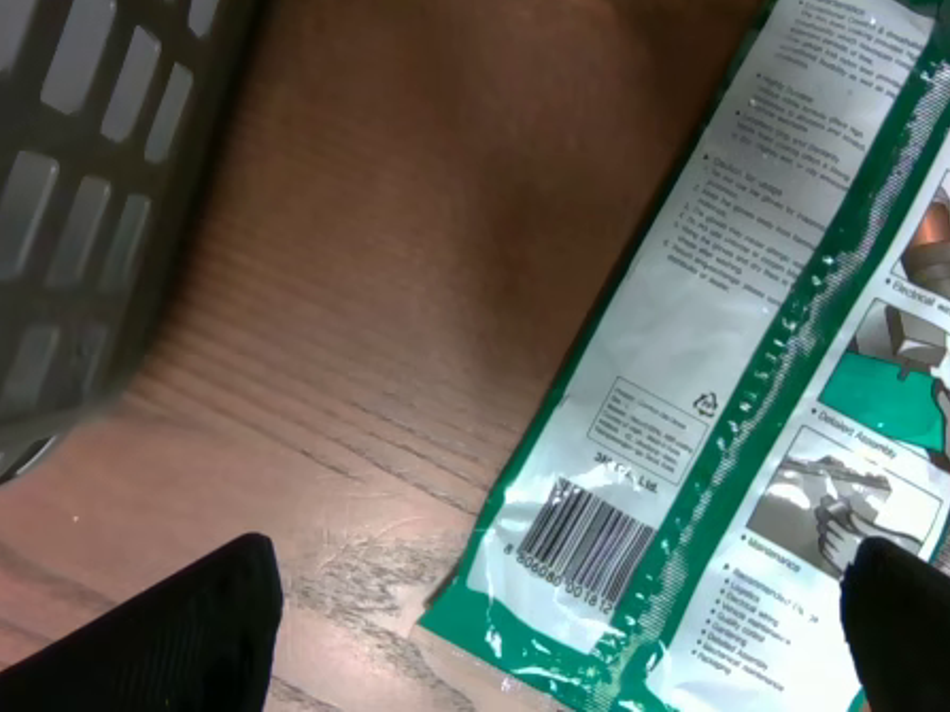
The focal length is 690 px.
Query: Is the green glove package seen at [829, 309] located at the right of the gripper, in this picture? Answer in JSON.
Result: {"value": true}
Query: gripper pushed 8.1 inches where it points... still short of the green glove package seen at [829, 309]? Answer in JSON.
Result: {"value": false}
